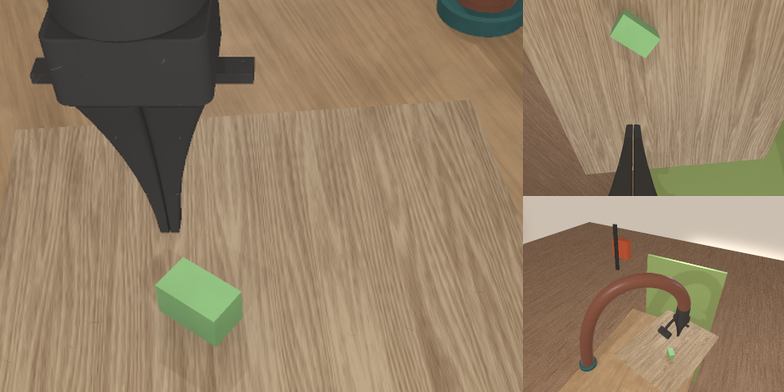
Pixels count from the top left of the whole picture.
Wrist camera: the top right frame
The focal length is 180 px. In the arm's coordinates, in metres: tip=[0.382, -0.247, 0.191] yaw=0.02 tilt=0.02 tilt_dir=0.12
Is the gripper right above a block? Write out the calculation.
Block: pixel (634, 33)
Spot straight below the gripper: (631, 53)
Error right in the image: about 0.004 m
Error up in the image: about 0.040 m
Image right, in the arm's axes = (cos(yaw), sin(yaw)) = (cos(0.02), sin(0.02)) = (1.000, 0.020)
Image up, in the arm's axes = (-sin(yaw), cos(yaw)) = (-0.020, 1.000)
Move = error right * image right + error up * image up = 0.004 * (1.000, 0.020) + 0.040 * (-0.020, 1.000) = (0.003, 0.040) m
New position = tip + move = (0.382, -0.247) + (0.003, 0.040) = (0.385, -0.207) m
Length of the move = sqrt(0.003^2 + 0.040^2) = 0.040 m
Lined up (within 0.02 m)? 0.040 >= 0.02, so no
